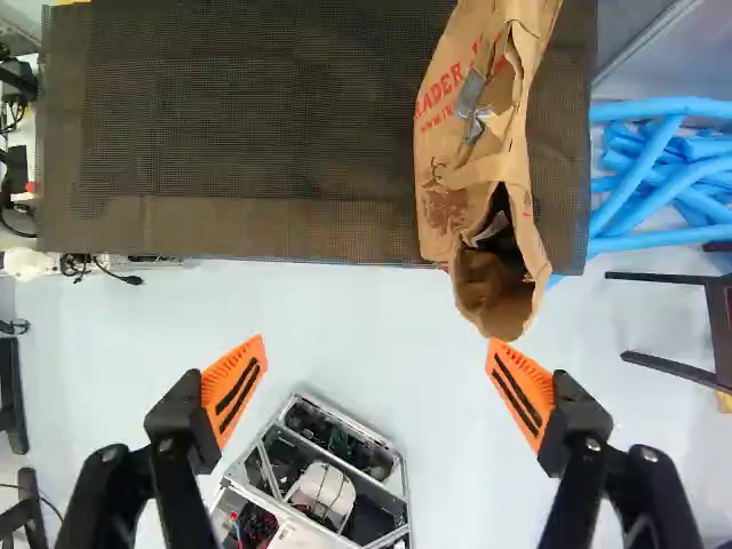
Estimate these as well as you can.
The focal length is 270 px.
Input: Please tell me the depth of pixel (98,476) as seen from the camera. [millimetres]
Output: ~91 millimetres
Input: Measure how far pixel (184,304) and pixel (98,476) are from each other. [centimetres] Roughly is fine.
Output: ~136 centimetres
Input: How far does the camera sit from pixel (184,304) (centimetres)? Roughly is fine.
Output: ~122 centimetres
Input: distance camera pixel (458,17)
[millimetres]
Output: ~334 millimetres
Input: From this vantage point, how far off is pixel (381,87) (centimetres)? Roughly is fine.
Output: ~50 centimetres
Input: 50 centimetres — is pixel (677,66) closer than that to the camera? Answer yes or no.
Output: No
